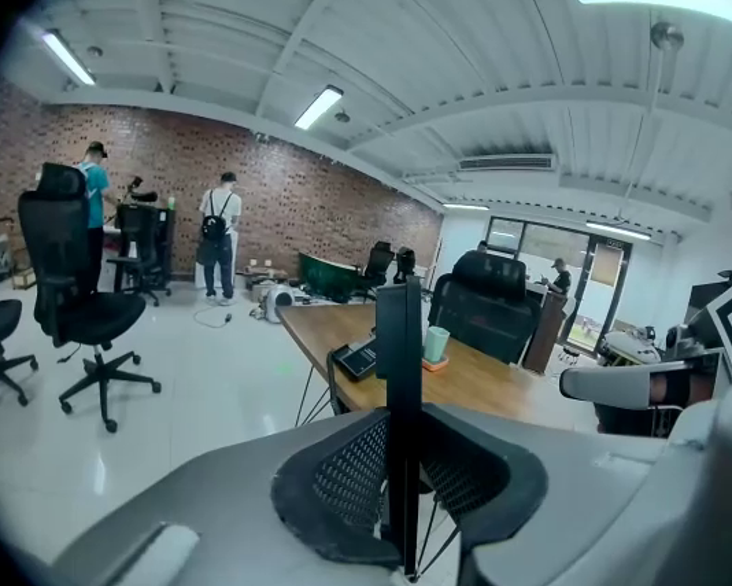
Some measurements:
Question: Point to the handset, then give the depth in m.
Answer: x=355, y=358, 0.48m

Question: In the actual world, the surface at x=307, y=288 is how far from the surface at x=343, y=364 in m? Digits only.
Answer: 2.97

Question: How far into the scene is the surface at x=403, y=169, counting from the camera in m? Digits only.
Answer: 3.69

